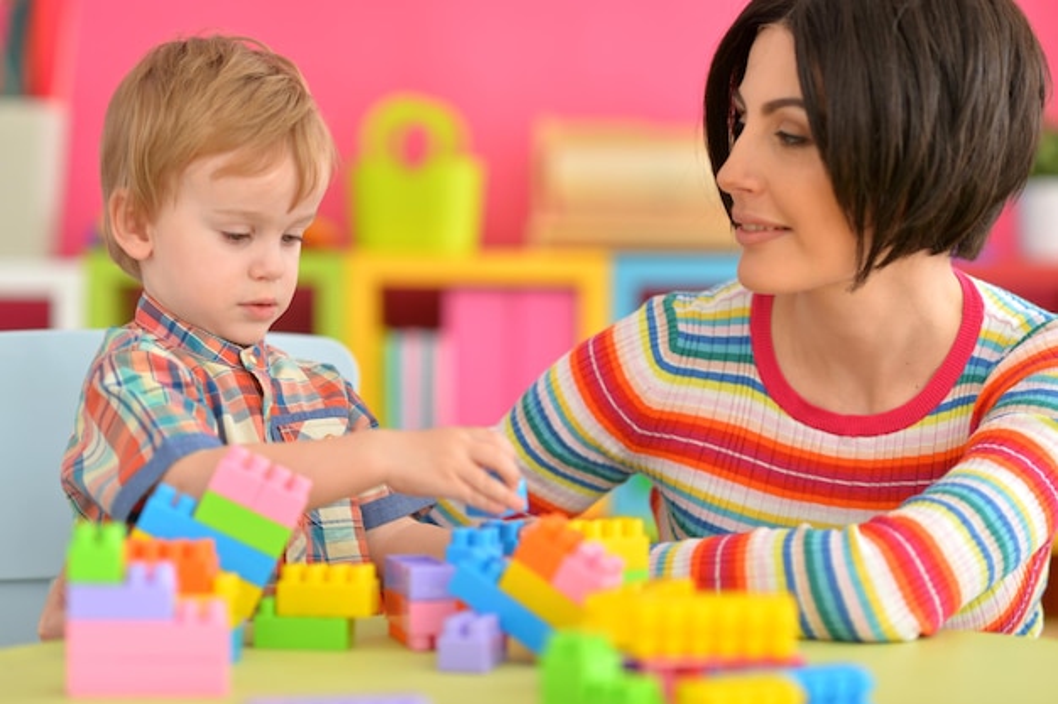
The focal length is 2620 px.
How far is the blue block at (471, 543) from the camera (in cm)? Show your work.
Endpoints: (445, 551), (502, 542)
True size: about 3.2 cm
Apparent size = sqrt((502 - 445)^2 + (551 - 542)^2) = 58 px
Distance = focal length * true size / apparent size = 2620 * 3.2 / 58 = 144.6 cm
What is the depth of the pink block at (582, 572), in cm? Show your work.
Endpoints: (606, 549), (570, 599)
True size: about 3.3 cm
Apparent size = sqrt((606 - 570)^2 + (599 - 549)^2) = 62 px
Distance = focal length * true size / apparent size = 2620 * 3.3 / 62 = 139.5 cm
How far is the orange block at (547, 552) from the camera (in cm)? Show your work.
Endpoints: (566, 518), (528, 568)
True size: about 3.3 cm
Apparent size = sqrt((566 - 528)^2 + (568 - 518)^2) = 63 px
Distance = focal length * true size / apparent size = 2620 * 3.3 / 63 = 137.2 cm
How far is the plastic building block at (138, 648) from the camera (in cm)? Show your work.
Endpoints: (65, 650), (230, 650)
True size: about 8.4 cm
Apparent size = 230 - 65 = 165 px
Distance = focal length * true size / apparent size = 2620 * 8.4 / 165 = 133.4 cm
